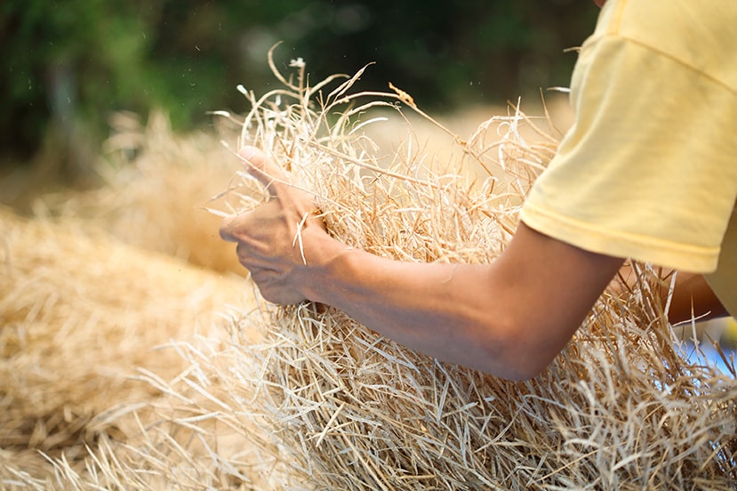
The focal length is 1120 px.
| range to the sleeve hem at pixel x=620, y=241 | 1.050 metres |
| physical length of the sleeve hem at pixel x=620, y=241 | 0.190 metres |
